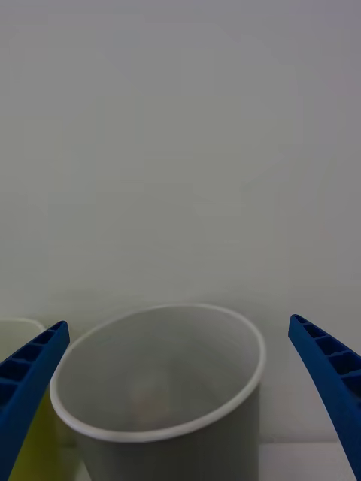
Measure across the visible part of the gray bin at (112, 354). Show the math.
Real span ≈ 18.0 cm
Edges: (50, 392), (259, 392)
Span in pixels = 259 − 50 = 209 px
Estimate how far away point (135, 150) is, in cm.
34.3
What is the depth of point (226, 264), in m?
0.366
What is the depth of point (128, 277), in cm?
38.0
